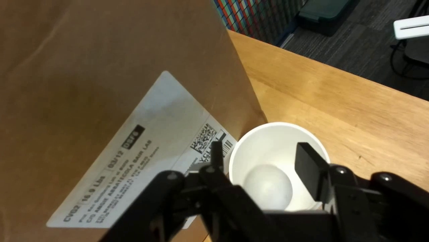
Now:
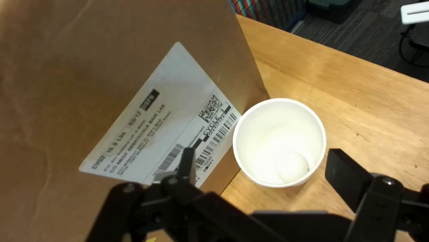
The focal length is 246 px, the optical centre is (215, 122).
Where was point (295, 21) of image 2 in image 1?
[285, 33]
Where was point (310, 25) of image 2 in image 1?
[300, 37]
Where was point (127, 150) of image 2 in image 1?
[107, 195]
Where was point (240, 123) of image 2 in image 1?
[236, 150]
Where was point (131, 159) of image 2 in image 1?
[112, 204]
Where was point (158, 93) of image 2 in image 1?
[143, 129]
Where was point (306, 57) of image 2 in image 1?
[302, 74]
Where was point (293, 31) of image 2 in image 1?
[283, 44]
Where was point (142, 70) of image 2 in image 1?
[123, 105]
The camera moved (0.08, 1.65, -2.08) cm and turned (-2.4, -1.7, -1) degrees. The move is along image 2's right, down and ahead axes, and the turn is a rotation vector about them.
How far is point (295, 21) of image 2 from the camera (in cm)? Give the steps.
In image 1: (285, 33)
Lens distortion: small
With the camera's turn undone = (285, 33) rotated by (2.4, 1.7, 1) degrees = (296, 22)
Parallax in x = 296 − 295 = 1 px, too small to triangulate
Depth by eye ≈ 136.5 cm
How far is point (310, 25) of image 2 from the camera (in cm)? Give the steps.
In image 1: (300, 37)
Lens distortion: small
With the camera's turn undone = (300, 37) rotated by (2.4, 1.7, 1) degrees = (311, 26)
Parallax in x = 311 − 310 = 1 px, too small to triangulate
Depth by eye ≈ 140.4 cm
